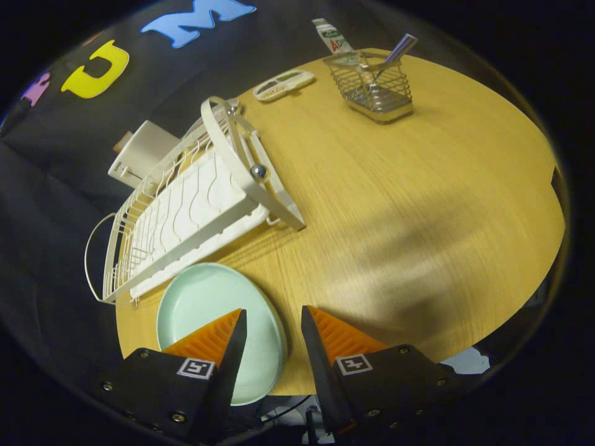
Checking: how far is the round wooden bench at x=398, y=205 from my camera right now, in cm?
16.8 centimetres.
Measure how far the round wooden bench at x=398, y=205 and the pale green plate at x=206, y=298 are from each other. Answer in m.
0.237 metres.
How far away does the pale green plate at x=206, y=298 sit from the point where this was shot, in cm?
21.0 centimetres.
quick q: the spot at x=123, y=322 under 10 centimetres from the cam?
Nope.
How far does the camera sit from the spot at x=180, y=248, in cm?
17.4 centimetres.
